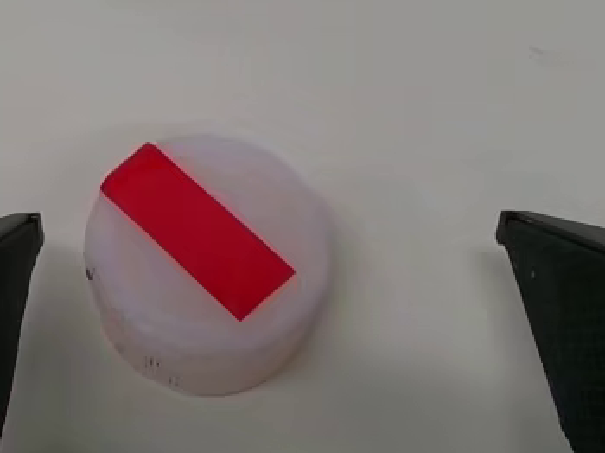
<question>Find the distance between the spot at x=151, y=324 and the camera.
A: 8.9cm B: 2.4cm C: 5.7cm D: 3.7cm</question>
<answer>A: 8.9cm</answer>
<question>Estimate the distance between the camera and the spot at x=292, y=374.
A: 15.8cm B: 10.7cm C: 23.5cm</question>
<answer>B: 10.7cm</answer>
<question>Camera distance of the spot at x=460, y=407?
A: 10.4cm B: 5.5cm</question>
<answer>A: 10.4cm</answer>
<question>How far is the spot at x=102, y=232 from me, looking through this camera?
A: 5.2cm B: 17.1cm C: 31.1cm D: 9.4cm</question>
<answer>D: 9.4cm</answer>
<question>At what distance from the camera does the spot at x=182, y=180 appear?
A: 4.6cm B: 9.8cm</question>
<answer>B: 9.8cm</answer>
